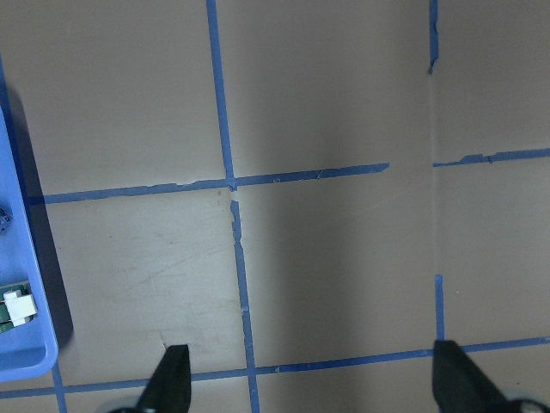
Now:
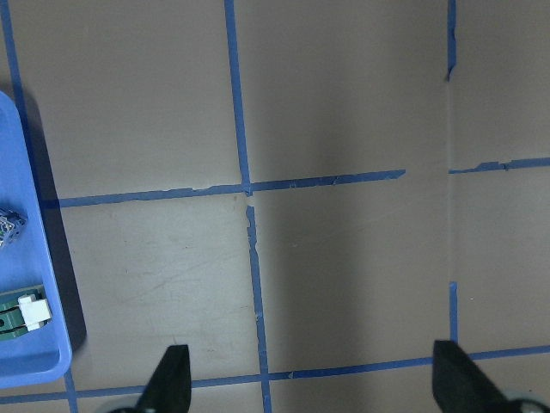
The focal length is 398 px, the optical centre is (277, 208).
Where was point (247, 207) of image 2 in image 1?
[232, 202]
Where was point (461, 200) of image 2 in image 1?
[446, 193]
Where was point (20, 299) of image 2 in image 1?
[5, 295]
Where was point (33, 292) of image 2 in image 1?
[18, 288]
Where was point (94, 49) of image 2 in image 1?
[76, 45]
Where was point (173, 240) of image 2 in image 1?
[158, 235]
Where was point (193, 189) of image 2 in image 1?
[178, 184]
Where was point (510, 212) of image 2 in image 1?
[494, 204]
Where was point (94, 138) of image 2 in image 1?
[78, 134]
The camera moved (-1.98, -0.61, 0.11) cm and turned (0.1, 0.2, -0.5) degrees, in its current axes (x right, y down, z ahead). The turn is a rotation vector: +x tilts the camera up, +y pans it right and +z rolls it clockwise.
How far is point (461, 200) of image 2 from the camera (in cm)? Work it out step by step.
Match in image 1: (446, 193)
Lens distortion: small
Corrected for the turn = (446, 193) rotated by (-0.1, -0.2, 0.5) degrees = (444, 195)
Parallax in x = 444 − 461 = -17 px
Pixels from centre = 444 − 277 = 167 px
Depth = (focal length × move right − pixels from centre × move ahead) ÷ parallax = (398 × (-1.98) − 167 × 0.11) ÷ (-17) = (-788.04 − 18.37) ÷ (-17) = -806.41 ÷ (-17) = 47.4 cm
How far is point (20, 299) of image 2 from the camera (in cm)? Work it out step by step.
Match in image 1: (5, 295)
Lens distortion: small
Corrected for the turn = (5, 295) rotated by (-0.1, -0.2, 0.5) degrees = (2, 294)
Parallax in x = 2 − 20 = -18 px
Pixels from centre = 2 − 277 = -275 px
Depth = (focal length × move right − pixels from centre × move ahead) ÷ parallax = (398 × (-1.98) − (-275) × 0.11) ÷ (-18) = (-788.04 − (-30.25)) ÷ (-18) = -757.79 ÷ (-18) = 42.1 cm
